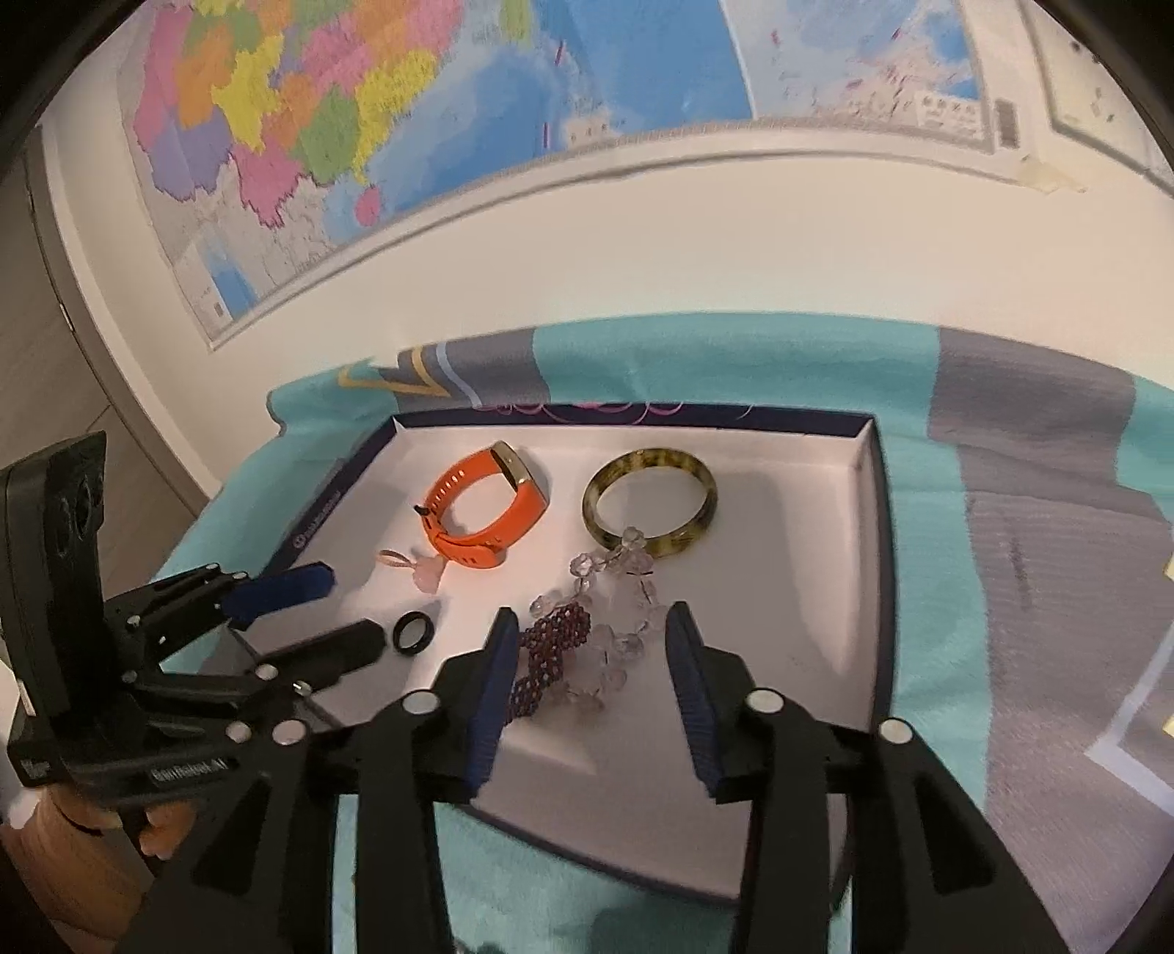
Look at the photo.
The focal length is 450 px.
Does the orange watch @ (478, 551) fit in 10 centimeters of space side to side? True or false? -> True
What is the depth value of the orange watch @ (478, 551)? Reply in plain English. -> Measured from the camera, the orange watch @ (478, 551) is 198 millimeters away.
